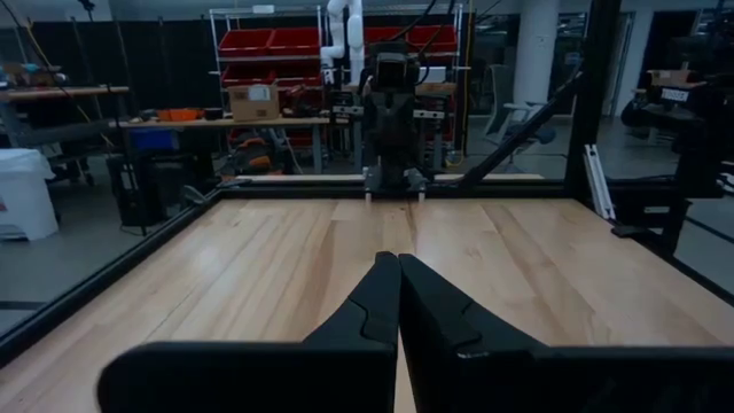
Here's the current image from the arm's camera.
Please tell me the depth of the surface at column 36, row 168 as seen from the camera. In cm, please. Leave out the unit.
257.8
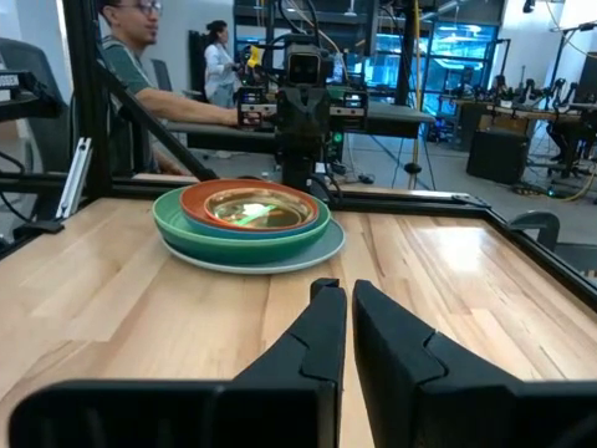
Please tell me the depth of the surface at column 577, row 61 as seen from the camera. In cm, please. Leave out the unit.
411.0
